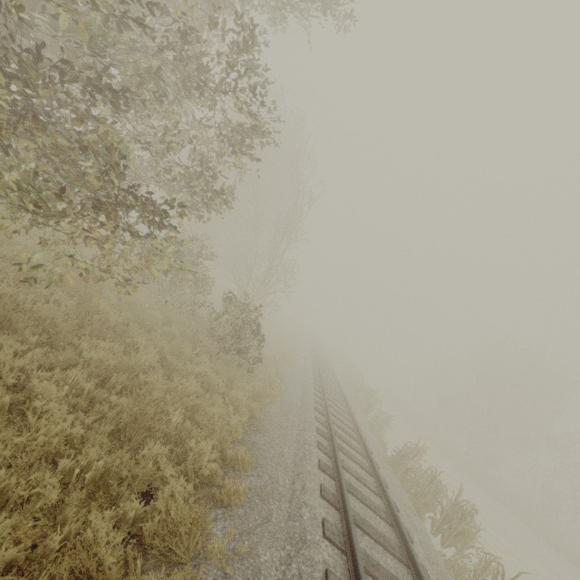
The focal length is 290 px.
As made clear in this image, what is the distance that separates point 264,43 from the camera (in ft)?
24.4

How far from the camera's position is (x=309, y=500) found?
17.1 ft

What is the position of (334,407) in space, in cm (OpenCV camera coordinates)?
(195, 511, 1262)

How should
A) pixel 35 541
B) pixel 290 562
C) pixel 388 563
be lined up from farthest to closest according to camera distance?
1. pixel 388 563
2. pixel 290 562
3. pixel 35 541

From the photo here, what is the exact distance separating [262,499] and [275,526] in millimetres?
432

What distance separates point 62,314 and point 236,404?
4455mm

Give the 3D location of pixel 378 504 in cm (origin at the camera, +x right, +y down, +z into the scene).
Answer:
(211, 512, 693)

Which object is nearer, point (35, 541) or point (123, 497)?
point (35, 541)

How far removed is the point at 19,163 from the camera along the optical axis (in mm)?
4613

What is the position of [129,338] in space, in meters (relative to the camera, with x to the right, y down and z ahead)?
(-3.76, 1.13, 6.78)

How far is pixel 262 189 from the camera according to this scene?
25.4 m

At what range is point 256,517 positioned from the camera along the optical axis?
4.19 meters

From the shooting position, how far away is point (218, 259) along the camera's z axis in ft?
85.2

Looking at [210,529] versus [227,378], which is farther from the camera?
[227,378]

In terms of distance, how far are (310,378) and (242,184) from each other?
1496 cm

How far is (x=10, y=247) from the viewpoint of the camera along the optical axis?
6875mm

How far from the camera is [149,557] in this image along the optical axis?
324 centimetres

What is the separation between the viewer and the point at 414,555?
539 cm

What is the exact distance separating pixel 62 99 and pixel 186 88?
3563mm

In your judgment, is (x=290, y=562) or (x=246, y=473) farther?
(x=246, y=473)

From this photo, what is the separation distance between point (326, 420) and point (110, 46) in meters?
11.1

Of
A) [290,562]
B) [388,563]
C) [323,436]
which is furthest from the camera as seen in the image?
[323,436]
